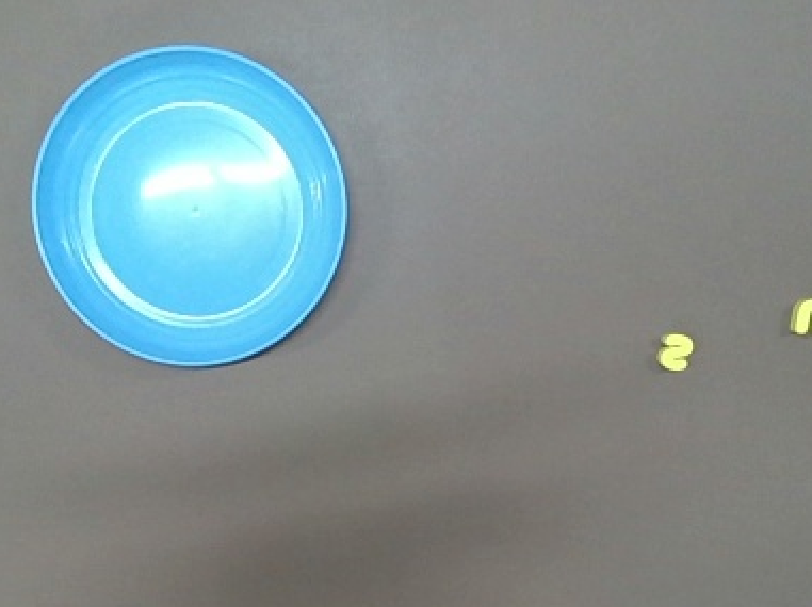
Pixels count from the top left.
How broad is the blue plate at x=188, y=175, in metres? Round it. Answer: 0.20 m
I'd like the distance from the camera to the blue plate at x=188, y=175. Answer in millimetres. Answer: 527 mm
